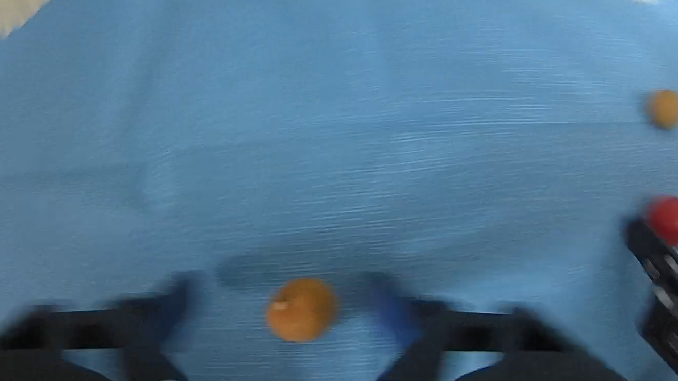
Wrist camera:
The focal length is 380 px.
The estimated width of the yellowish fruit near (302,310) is 2.8 cm.
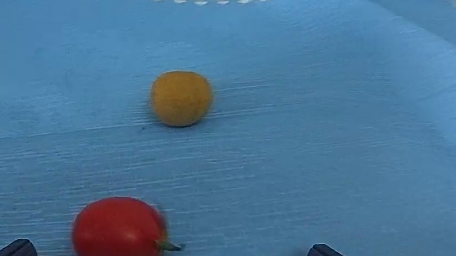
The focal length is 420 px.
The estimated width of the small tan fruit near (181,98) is 2.7 cm.
